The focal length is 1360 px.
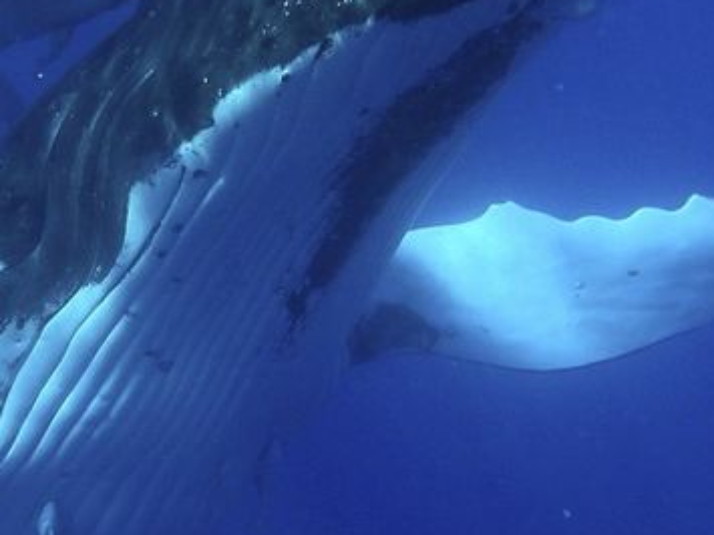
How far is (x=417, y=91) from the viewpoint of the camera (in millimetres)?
4309

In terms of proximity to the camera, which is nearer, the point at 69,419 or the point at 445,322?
the point at 69,419

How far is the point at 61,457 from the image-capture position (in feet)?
18.5

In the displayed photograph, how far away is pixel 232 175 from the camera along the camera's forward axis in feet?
14.6

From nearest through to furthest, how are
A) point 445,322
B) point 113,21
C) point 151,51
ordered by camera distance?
point 151,51
point 445,322
point 113,21

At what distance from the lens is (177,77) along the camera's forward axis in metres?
4.58

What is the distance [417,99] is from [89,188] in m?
1.36

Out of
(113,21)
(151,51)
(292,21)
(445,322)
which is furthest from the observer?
(113,21)

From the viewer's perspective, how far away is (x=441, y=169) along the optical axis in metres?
5.12

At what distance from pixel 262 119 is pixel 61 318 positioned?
139cm

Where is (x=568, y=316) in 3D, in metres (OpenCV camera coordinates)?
(1.12, 0.27, 7.79)

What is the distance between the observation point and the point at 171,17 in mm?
5065

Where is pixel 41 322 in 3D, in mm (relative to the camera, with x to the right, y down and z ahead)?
(-1221, 216, 5216)

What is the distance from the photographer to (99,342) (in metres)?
5.15

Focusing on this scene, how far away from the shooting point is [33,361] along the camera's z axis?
17.3 ft

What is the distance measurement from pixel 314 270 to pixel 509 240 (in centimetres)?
263

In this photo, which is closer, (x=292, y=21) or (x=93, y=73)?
(x=292, y=21)

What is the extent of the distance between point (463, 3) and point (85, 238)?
1.86 m

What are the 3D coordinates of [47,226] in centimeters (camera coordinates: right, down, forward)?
(-124, -17, 539)

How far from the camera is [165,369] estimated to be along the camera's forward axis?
5.35m

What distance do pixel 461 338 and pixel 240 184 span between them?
3.21m

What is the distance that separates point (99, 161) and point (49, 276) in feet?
1.95

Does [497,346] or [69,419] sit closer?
[69,419]
